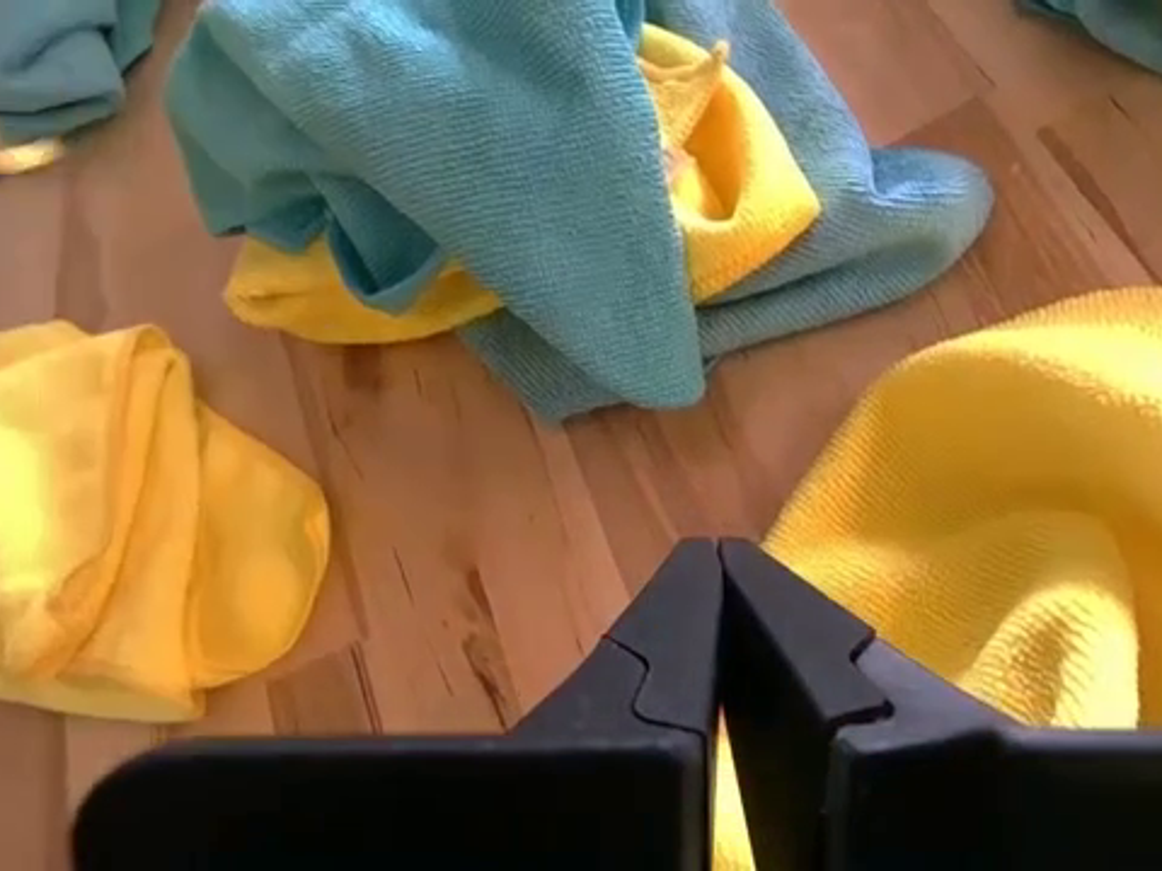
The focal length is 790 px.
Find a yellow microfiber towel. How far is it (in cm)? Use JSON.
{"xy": [98, 581], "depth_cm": 26.4}
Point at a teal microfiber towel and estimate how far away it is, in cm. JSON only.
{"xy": [56, 47], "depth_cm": 36.9}
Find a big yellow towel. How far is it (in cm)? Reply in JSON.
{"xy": [1083, 506], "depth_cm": 19.2}
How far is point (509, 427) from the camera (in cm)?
27.1
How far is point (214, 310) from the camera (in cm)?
33.3
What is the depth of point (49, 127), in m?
0.39
